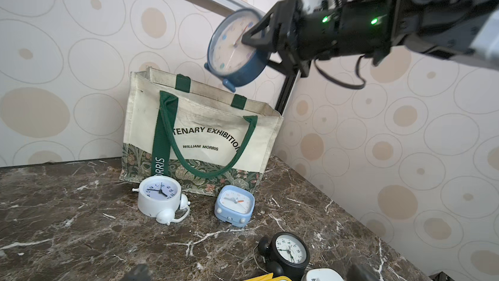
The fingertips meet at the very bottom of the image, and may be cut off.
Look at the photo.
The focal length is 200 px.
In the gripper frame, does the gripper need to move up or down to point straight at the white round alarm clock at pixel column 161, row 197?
down
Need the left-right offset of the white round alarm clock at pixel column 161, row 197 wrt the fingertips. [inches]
left 7.5in
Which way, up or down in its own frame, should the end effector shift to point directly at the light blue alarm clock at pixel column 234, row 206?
down
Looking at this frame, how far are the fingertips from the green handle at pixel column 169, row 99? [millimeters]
357mm
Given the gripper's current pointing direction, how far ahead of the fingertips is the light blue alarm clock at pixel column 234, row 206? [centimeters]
32.3cm
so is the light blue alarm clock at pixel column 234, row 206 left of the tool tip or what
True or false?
true
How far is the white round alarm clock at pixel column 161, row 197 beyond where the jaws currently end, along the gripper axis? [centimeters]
29.4cm
